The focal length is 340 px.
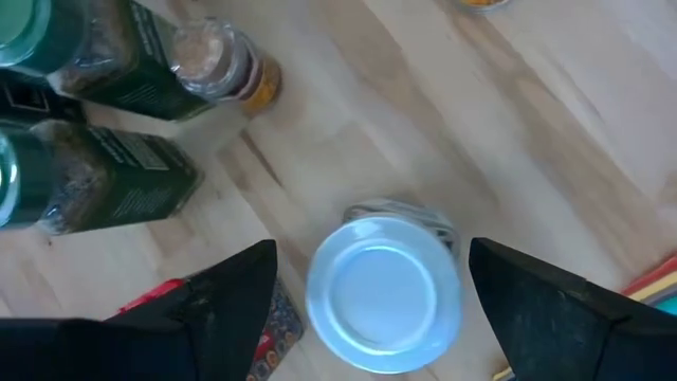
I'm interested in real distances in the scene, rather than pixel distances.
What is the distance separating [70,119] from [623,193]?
0.347 metres

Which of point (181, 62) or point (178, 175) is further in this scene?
point (178, 175)

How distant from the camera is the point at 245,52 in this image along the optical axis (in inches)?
6.70

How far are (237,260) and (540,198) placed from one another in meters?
0.165

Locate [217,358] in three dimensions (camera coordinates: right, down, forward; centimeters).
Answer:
(-2.4, 3.2, 6.7)

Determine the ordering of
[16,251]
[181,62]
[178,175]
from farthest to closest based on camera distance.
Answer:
[16,251] → [178,175] → [181,62]

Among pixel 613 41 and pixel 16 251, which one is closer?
pixel 613 41

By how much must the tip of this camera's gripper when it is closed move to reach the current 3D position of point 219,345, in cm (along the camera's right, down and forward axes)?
(-3.4, 1.1, -4.2)

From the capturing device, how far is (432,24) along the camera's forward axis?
7.61 inches

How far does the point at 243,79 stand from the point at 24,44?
0.083m

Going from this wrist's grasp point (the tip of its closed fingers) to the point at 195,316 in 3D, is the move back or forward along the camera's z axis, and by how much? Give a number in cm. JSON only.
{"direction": "back", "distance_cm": 5.0}

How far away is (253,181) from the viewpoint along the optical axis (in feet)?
0.725

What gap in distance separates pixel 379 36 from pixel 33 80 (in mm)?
215

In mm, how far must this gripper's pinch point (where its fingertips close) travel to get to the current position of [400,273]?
11

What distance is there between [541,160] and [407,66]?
0.090m

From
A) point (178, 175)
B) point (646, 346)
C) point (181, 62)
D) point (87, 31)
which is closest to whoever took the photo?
point (646, 346)

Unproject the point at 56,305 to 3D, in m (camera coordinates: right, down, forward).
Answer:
(-0.220, 0.086, 0.262)

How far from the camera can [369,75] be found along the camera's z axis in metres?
0.202

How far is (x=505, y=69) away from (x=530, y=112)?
1.08 inches

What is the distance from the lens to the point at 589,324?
0.061 meters

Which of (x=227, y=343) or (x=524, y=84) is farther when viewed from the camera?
(x=524, y=84)

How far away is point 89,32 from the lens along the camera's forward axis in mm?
137

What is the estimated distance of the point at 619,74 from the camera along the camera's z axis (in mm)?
173

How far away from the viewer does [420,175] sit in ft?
0.647

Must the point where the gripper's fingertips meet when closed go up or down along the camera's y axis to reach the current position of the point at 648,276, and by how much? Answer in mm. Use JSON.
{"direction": "down", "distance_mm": 23}

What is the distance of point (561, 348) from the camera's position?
2.70 inches

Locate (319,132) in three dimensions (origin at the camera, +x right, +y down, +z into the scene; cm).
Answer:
(-1.3, -3.7, 21.0)
